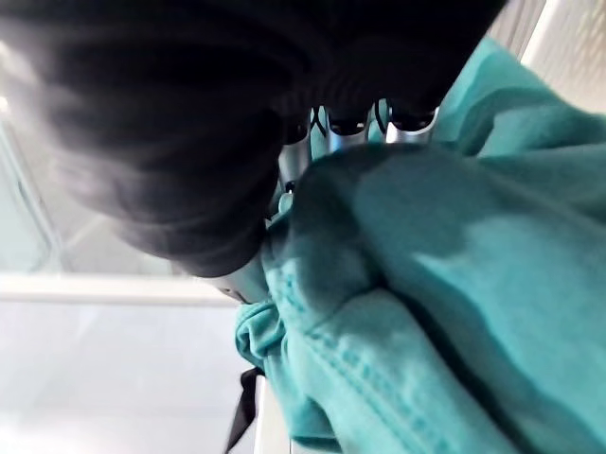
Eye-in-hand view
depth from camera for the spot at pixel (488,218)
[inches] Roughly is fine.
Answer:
3 inches
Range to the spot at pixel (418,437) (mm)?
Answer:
72 millimetres
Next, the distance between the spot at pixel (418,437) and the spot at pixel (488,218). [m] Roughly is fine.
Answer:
0.06 metres
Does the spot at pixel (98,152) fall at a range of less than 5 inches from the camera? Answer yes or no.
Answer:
yes
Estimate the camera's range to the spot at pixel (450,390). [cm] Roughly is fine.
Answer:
7 centimetres
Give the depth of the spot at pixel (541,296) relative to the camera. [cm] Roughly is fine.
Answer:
7 centimetres
